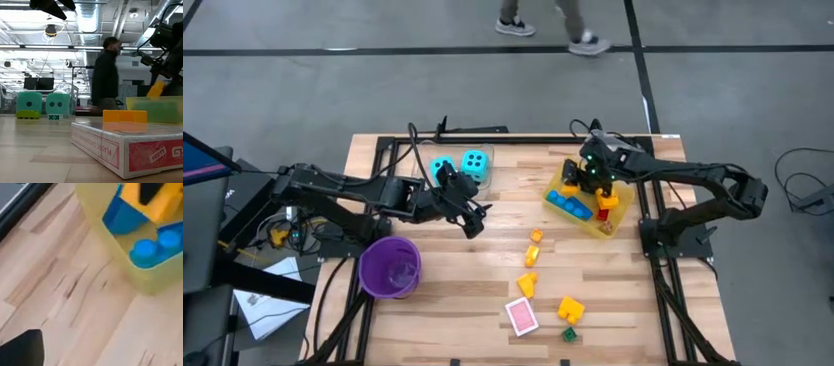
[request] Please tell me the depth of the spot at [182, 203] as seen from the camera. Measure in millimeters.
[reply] 515 millimeters
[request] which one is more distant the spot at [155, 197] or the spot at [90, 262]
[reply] the spot at [90, 262]
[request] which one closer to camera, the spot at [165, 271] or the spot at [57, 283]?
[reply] the spot at [165, 271]
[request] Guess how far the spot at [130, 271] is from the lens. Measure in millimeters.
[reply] 416 millimeters
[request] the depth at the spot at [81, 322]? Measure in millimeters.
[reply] 426 millimeters
